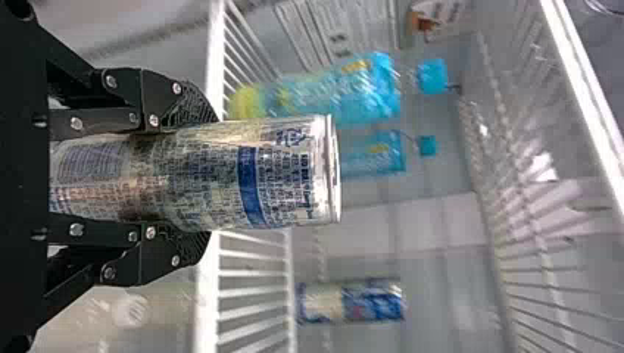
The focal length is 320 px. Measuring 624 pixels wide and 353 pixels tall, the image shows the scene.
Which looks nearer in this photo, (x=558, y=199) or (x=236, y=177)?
(x=236, y=177)

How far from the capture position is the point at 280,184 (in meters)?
0.140

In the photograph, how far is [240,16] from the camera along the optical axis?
1.220ft

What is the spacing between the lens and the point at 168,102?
14.6 cm

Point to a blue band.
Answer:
(250, 189)

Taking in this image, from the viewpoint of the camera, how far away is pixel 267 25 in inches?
15.87

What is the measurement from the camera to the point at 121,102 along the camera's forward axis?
12.6 centimetres

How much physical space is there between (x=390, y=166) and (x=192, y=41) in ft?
1.028

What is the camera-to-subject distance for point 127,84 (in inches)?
4.90

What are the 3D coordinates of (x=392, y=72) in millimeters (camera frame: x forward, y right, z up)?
(279, 66, 90)

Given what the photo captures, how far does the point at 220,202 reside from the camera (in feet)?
0.472

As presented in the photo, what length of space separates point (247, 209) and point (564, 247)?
275 mm

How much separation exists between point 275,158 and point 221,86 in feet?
0.634

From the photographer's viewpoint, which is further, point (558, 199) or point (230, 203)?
point (558, 199)

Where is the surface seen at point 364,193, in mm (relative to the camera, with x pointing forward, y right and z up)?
(591, 87, -34)

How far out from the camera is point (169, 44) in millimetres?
423

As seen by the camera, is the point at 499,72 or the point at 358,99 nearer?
the point at 358,99

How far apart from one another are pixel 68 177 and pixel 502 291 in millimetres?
537
